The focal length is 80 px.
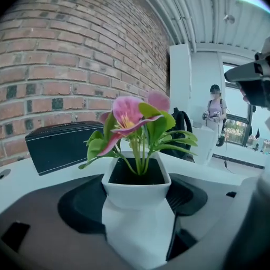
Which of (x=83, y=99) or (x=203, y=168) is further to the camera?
(x=83, y=99)

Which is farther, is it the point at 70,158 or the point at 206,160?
the point at 206,160

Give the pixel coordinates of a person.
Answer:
(215, 114)

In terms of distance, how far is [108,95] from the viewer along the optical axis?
37.5cm

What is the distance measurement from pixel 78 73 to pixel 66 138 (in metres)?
0.277

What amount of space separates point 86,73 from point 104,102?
6.08 inches

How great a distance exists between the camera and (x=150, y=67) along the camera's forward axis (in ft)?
1.940

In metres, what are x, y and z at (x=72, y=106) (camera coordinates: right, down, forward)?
(-0.247, -0.112, 0.257)

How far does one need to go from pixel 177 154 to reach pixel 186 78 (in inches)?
36.36

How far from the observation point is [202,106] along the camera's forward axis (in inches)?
59.29

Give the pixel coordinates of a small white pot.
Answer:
[135, 184]

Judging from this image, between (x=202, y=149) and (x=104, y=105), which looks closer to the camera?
(x=104, y=105)

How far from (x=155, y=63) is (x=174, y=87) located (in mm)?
398

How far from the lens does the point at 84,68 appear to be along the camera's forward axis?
24.4 centimetres

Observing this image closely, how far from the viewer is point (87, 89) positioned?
0.286 m

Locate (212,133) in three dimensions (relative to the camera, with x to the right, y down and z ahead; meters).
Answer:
(0.912, -0.021, 0.703)

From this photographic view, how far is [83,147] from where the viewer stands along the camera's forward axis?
186mm

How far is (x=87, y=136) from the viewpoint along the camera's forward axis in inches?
7.41

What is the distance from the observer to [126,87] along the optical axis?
451 millimetres
